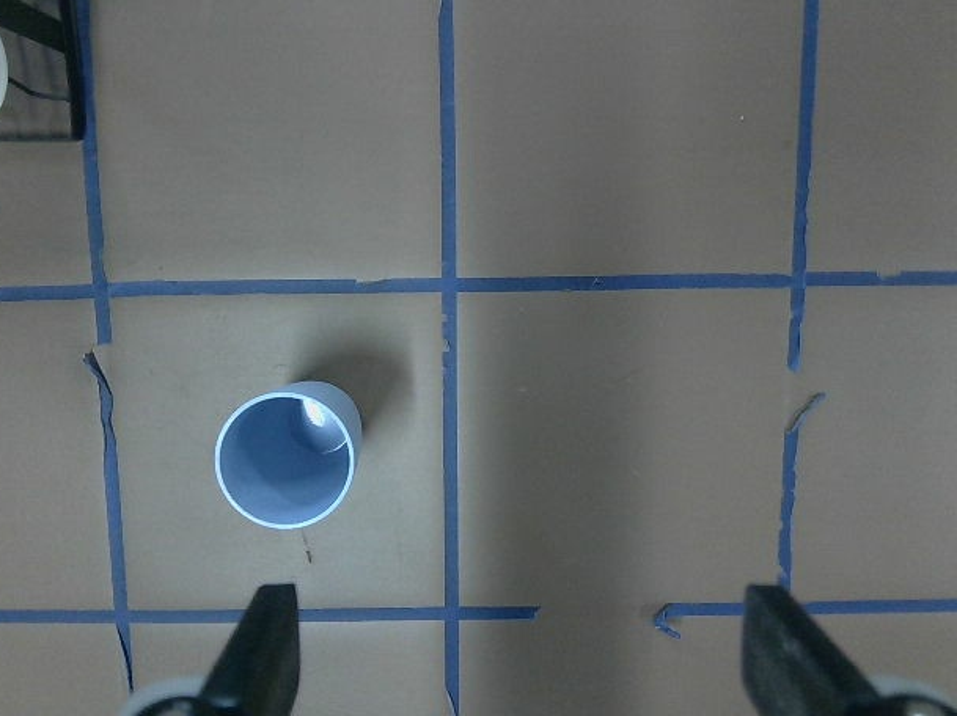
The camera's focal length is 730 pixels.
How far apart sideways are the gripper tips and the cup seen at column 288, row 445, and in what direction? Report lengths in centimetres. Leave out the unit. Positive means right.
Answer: -13.2
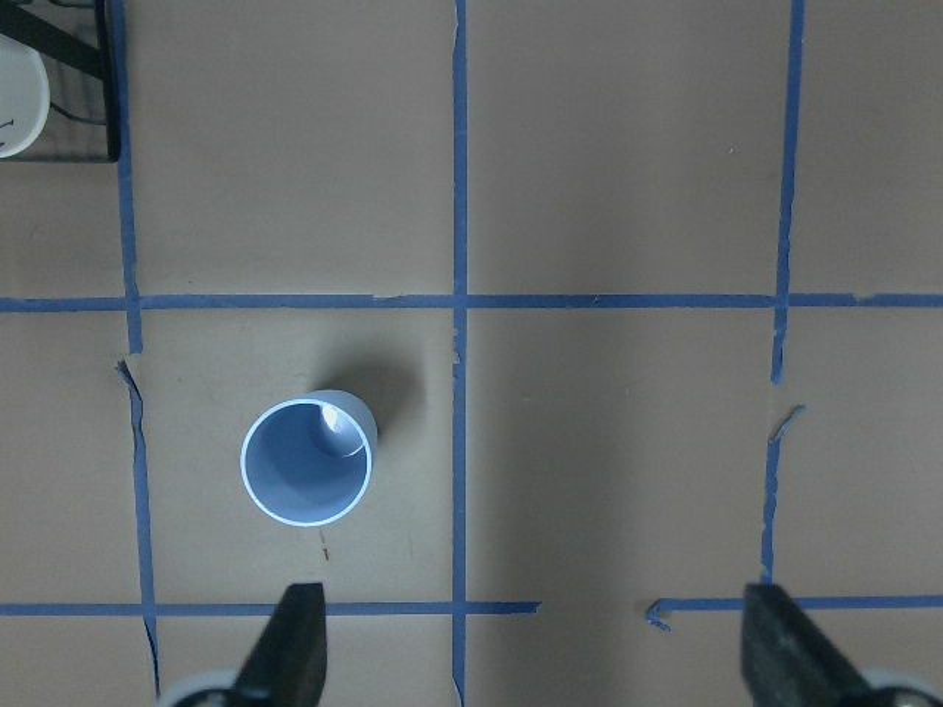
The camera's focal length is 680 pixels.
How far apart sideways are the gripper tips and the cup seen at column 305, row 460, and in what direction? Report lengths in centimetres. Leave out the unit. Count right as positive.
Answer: -13.7
